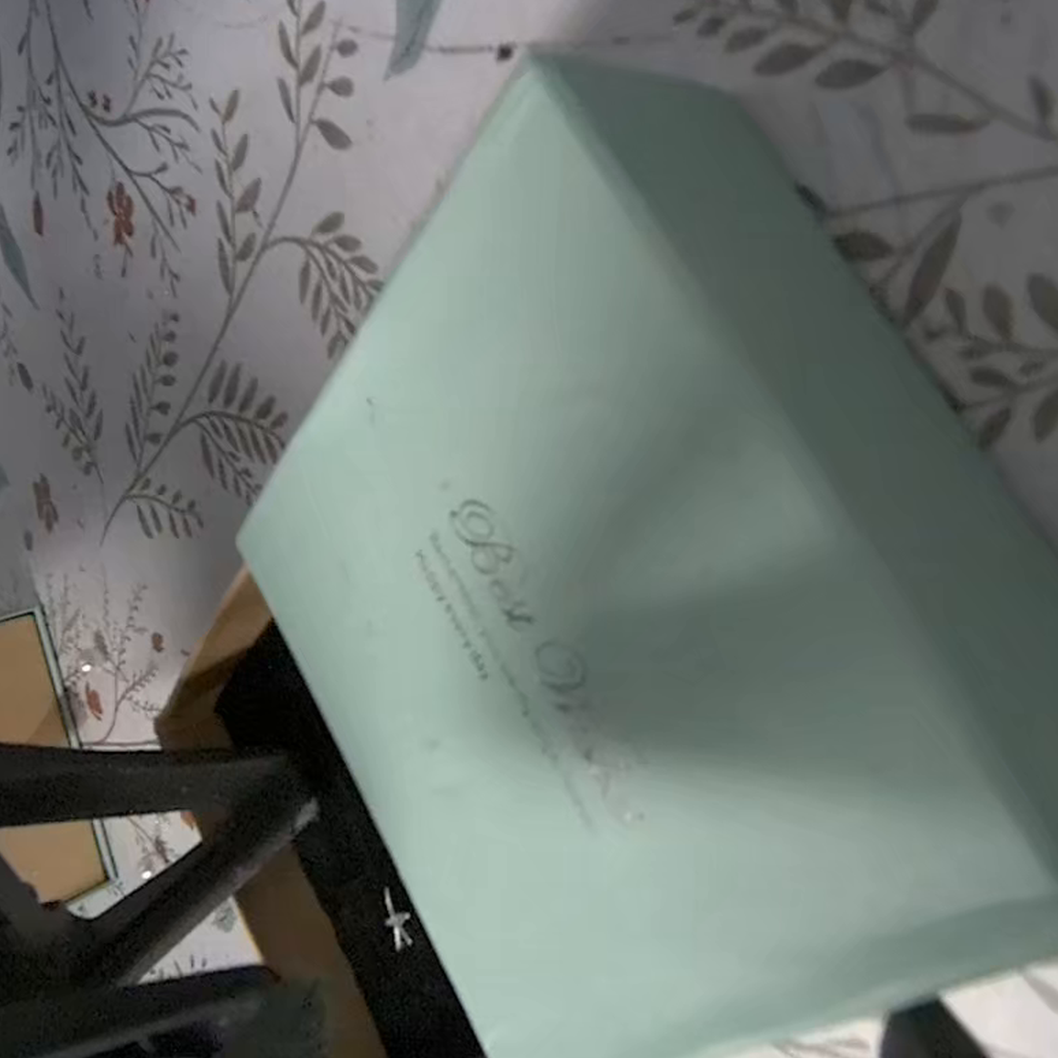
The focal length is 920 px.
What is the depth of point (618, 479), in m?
0.09
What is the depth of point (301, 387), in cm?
19.0
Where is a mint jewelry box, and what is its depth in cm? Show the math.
Pixel: (755, 736)
Opposite edges: (469, 151), (889, 1008)
Size in pixels = √((889 - 469)² + (1008 - 151)²) = 954 px
Real size ≈ 8.2 cm
Distance = focal length · real size / size in pixels = 920 · 8.2 / 954 = 7.9 cm
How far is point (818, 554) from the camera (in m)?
0.08
